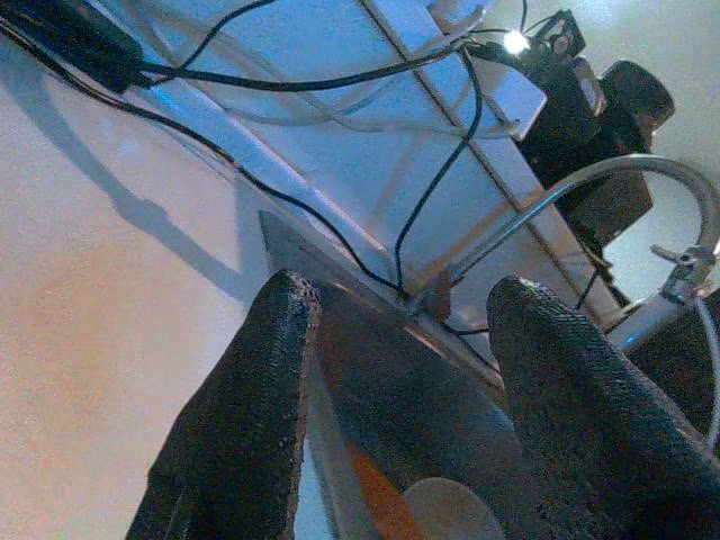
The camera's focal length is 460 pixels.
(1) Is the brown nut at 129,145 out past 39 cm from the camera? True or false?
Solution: not visible
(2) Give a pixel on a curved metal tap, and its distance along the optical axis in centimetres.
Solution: 612,167, 49.3 cm
